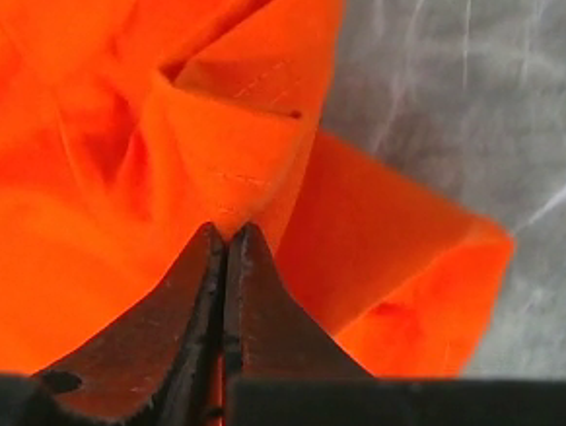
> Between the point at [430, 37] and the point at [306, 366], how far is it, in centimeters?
About 15.4 cm.
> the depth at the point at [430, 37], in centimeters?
About 21.5 cm from the camera.
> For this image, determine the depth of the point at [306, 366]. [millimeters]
I'd estimate 82 mm.
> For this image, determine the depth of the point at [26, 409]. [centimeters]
About 3.5 cm.
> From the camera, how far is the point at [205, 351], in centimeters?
That's 8.9 cm.
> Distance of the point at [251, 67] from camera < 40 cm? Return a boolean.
True
